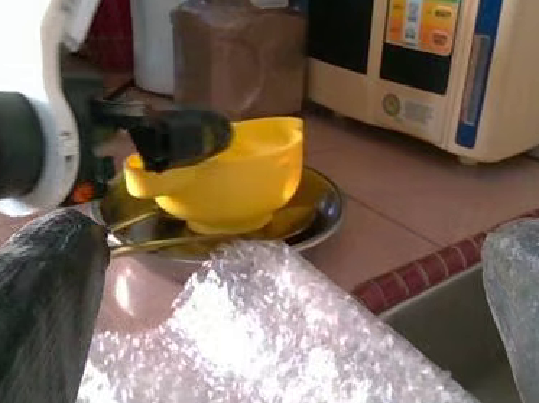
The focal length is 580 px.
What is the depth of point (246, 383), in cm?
23.4
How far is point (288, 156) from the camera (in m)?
0.37
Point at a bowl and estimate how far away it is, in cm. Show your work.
Pixel: (227, 195)
Opposite edges: (138, 198), (303, 165)
Size in pixels = √((303 - 138)² + (198 - 165)²) = 168 px
True size ≈ 10.8 cm
Depth = focal length × true size / size in pixels = 580 × 10.8 / 168 = 37.3 cm
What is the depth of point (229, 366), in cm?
24.3
